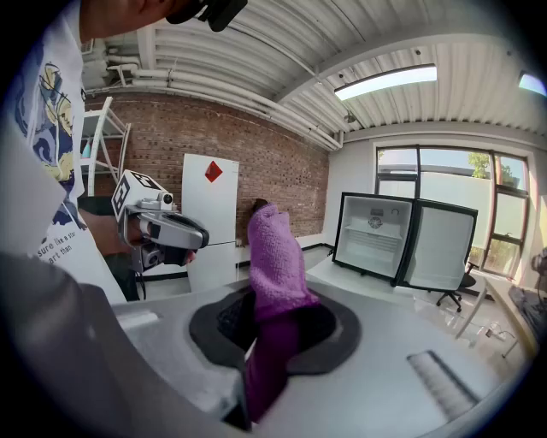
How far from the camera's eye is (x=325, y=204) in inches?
118.64

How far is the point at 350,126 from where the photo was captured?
6.686 ft

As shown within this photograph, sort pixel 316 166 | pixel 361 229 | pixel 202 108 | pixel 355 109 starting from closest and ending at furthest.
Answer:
pixel 361 229
pixel 202 108
pixel 355 109
pixel 316 166

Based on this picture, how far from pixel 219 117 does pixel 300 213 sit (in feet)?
6.910

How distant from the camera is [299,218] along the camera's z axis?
2.552 meters

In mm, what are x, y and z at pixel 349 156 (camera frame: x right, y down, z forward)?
(1599, -1300, 2457)

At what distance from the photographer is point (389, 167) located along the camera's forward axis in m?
2.009

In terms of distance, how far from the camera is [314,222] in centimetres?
288.0

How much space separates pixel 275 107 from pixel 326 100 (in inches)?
32.80

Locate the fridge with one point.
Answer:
[380, 236]

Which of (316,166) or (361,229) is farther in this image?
(316,166)

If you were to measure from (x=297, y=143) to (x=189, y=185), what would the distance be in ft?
6.632

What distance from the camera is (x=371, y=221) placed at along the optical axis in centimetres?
72.6

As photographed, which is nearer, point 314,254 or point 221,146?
point 221,146

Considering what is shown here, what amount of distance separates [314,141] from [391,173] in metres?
1.692

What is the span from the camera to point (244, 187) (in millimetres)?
1779

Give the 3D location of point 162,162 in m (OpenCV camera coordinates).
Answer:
(-1.293, -0.609, 1.126)

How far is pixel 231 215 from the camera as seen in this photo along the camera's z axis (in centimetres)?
117.7
